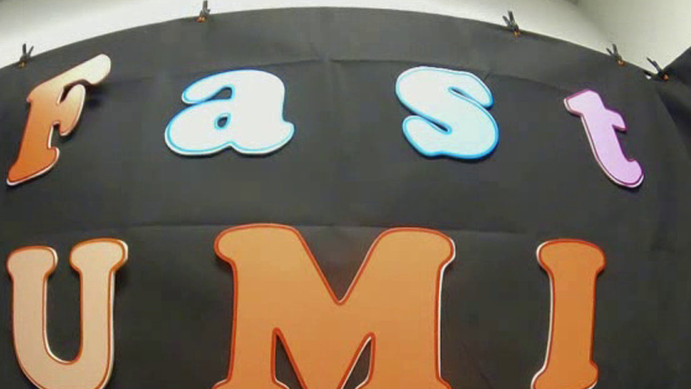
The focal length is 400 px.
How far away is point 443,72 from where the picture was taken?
0.752 meters

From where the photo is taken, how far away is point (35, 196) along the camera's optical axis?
0.599 m

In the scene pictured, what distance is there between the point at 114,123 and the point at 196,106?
0.540 ft

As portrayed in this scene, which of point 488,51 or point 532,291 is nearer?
point 532,291

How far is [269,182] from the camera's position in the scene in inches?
24.56

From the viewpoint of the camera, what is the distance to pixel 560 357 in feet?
1.919

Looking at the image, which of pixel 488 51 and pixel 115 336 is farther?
pixel 488 51

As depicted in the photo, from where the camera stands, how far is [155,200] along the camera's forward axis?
23.36 inches

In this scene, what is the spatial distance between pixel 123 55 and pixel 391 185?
0.642 metres

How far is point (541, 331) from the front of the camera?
1.955 ft

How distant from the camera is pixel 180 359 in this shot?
0.503 metres

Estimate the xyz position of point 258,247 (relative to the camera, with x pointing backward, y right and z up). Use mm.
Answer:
(-575, -129, -88)

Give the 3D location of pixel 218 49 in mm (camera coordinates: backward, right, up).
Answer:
(-739, -233, 352)

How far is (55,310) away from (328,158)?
551 millimetres

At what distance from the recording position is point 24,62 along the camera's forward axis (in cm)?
73.9

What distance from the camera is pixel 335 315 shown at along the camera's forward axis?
55.5 cm

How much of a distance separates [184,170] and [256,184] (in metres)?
0.125

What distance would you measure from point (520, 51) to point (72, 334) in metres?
1.128

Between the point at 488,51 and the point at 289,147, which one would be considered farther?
the point at 488,51

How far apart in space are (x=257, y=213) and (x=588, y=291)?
0.621 metres

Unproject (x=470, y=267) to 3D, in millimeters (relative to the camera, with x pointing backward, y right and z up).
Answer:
(-609, 204, -122)
